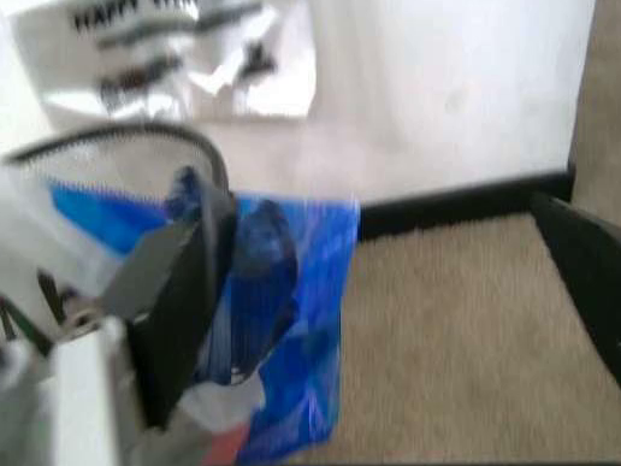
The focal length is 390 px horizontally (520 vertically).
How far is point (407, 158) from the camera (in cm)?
53.5
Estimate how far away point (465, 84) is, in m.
0.497
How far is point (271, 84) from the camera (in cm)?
44.2
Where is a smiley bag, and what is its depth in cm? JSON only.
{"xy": [147, 13], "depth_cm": 42.7}
